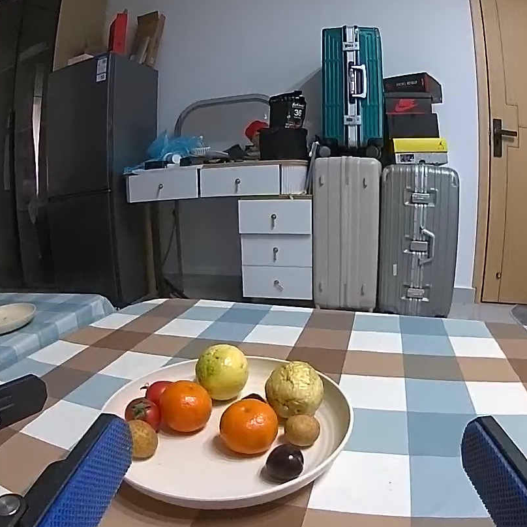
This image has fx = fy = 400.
<question>With the cream plate at 193,469 as the goal, is the required motion of the small tan round fruit at 302,428 to the left or to the right in the image? Return JSON.</question>
<answer>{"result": "left"}</answer>
<question>So the gripper opens to 6 centimeters. Is the orange at 247,422 too wide for it? Return JSON.</question>
<answer>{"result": false}</answer>
